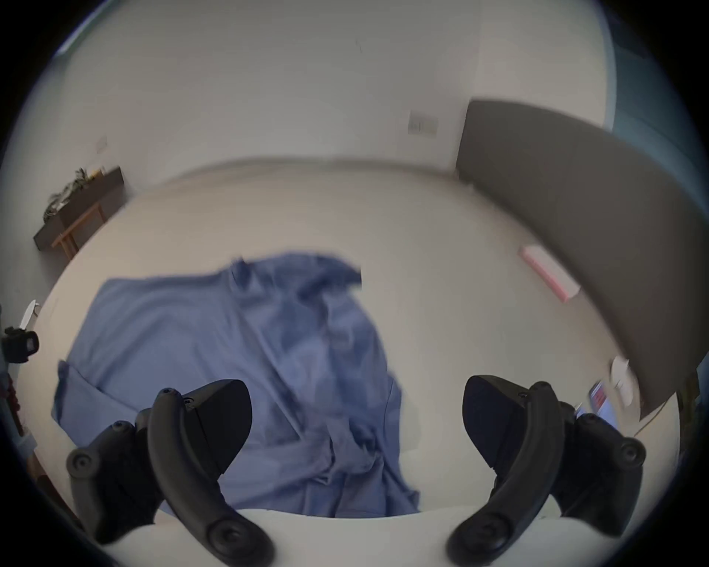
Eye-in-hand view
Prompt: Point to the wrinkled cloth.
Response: (x=237, y=346)

